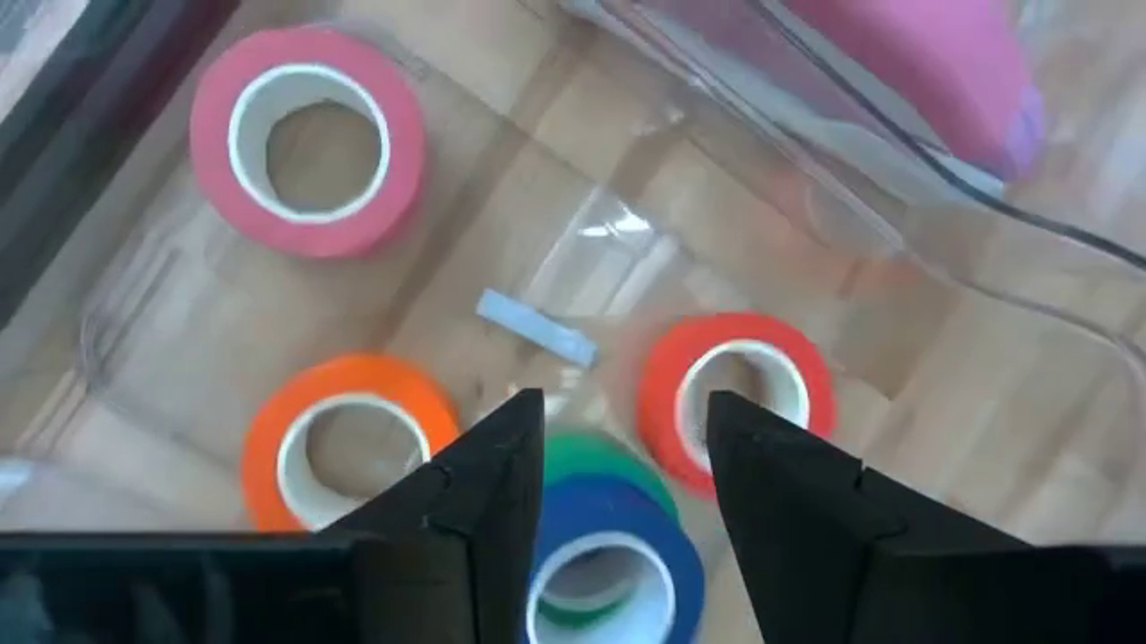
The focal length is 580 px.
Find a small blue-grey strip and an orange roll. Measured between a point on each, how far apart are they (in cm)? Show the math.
Small blue-grey strip: at (534, 331), depth ≈ 20.1 cm
Orange roll: at (344, 435), depth ≈ 19.1 cm
Offset across the image ≈ 7.1 cm
Depth offset = 20.1 − 19.1 = 1.0 cm
Straight-line distance = √(offset across the image² + depth offset²) = √(7.1² + 1.0²) = 7.2 cm
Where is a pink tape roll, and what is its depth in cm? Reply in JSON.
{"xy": [308, 140], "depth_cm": 18.4}
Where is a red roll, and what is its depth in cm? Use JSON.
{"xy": [810, 372], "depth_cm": 19.7}
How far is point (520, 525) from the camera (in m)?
0.078
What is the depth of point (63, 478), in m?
0.176
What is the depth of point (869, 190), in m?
0.226
